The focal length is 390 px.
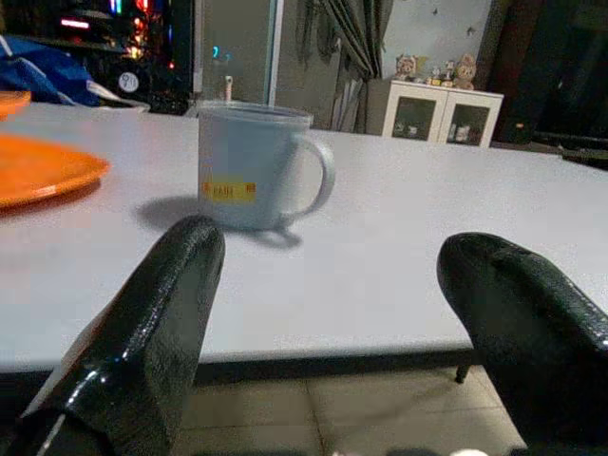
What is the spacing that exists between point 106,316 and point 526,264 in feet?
0.251

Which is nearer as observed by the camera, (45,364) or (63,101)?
(45,364)

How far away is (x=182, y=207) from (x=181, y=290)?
0.792 feet

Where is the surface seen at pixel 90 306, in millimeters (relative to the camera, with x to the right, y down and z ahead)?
(-96, 38, 176)

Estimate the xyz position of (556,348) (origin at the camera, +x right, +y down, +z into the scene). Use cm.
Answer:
(4.4, 2.2, 6.7)

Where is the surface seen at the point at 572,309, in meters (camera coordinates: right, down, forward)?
(0.046, 0.015, 0.066)

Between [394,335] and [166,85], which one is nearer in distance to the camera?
[394,335]

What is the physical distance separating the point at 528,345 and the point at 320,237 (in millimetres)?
208

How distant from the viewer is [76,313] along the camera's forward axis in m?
0.170

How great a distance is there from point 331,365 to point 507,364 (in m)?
0.102

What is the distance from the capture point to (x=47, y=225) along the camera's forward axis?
9.66 inches

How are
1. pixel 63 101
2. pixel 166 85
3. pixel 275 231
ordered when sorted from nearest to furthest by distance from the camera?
pixel 275 231
pixel 63 101
pixel 166 85

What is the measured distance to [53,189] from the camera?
267 mm

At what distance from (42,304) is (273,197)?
0.143 meters

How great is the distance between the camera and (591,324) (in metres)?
0.064

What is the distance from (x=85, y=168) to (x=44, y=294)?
0.187 m

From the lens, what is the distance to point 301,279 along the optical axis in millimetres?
220

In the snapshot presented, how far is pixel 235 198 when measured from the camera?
26.0 cm

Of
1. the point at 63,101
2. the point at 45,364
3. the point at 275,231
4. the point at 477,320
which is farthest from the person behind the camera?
the point at 63,101

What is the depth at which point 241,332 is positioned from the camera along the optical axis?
0.173 m

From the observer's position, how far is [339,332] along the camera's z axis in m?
0.181

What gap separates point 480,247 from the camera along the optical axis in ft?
0.274

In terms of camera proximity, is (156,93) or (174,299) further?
(156,93)
